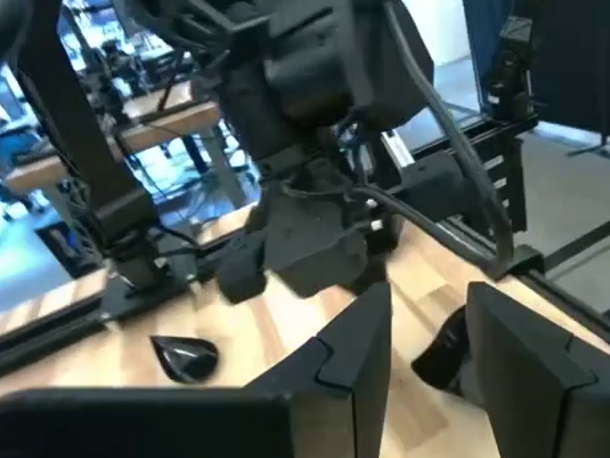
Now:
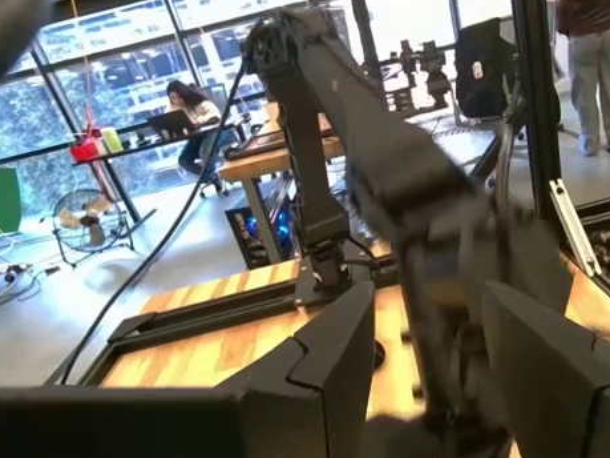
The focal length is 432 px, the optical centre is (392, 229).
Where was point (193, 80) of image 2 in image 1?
out of view
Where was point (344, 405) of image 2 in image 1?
on the gripper
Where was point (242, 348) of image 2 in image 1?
hidden
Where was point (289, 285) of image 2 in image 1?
[96, 299]
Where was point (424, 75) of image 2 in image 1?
hidden
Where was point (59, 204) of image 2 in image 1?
out of view
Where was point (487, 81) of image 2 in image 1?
hidden
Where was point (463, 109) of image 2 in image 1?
hidden
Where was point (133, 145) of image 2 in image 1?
out of view
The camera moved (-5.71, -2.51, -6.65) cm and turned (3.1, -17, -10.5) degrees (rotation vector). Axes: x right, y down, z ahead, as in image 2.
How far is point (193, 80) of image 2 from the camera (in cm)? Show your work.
Match in image 1: out of view, so can't triangulate
Estimated depth ≈ 425.7 cm
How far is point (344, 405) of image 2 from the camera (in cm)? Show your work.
Match in image 1: it moves with the camera, so can't triangulate
Estimated depth ≈ 7.1 cm
